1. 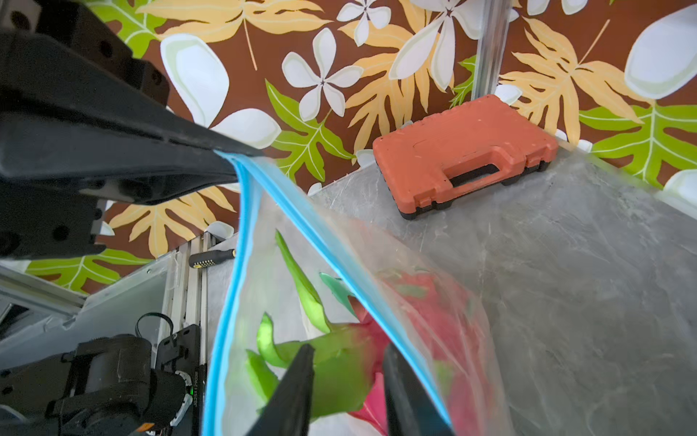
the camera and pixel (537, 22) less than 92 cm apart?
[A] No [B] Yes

[B]

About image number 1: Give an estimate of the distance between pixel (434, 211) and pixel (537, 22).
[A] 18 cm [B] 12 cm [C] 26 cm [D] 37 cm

[D]

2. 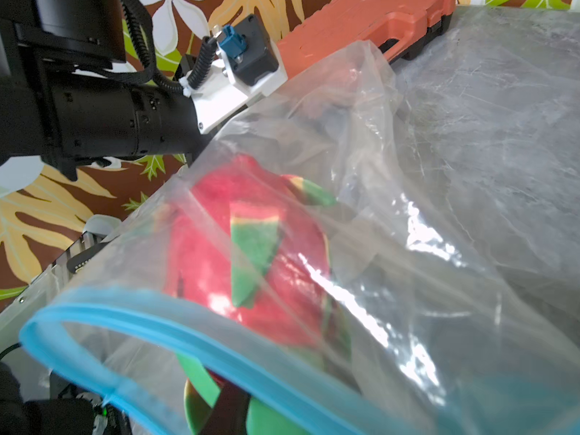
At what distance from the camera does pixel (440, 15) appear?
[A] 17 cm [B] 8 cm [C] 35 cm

[C]

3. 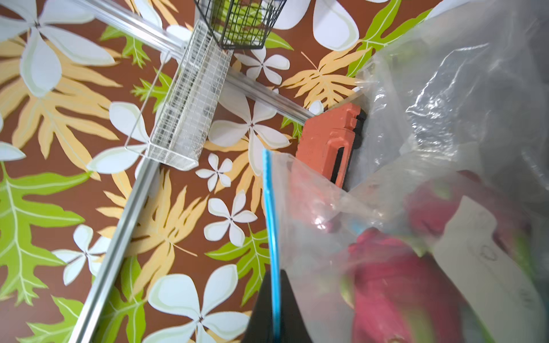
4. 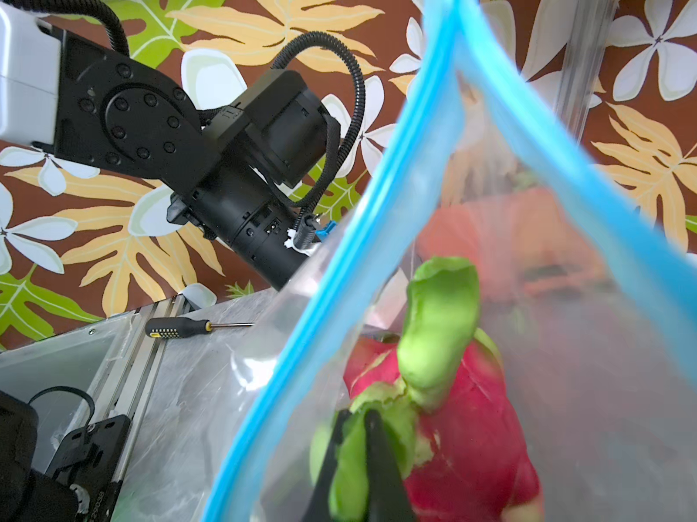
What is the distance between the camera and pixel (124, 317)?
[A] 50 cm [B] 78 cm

[A]

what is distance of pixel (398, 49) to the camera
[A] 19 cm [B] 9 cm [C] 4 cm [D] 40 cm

[D]

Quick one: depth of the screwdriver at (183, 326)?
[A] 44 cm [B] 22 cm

[A]

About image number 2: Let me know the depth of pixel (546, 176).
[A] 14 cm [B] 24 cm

[B]

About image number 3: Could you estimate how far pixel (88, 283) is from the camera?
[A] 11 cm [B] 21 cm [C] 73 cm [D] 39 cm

[D]

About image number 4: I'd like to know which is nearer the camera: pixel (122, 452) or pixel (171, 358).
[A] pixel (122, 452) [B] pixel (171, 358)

[A]

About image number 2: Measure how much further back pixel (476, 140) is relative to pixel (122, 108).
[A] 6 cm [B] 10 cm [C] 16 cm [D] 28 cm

[B]

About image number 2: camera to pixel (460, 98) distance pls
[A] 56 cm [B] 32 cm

[B]

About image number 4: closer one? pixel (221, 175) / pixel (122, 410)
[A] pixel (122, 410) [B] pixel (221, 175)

[B]

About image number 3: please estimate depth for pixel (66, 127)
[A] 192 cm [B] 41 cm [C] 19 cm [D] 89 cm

[B]

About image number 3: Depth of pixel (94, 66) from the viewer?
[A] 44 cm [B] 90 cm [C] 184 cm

[A]

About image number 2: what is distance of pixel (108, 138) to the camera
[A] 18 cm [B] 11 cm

[A]

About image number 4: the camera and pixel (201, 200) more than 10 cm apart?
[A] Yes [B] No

[A]

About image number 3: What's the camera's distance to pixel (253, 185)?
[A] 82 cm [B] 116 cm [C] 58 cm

[C]

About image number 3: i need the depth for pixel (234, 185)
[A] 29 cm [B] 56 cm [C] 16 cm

[B]

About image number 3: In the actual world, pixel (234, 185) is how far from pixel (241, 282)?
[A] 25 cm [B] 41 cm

[A]

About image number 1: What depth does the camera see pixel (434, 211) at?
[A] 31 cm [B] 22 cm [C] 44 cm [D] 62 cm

[C]

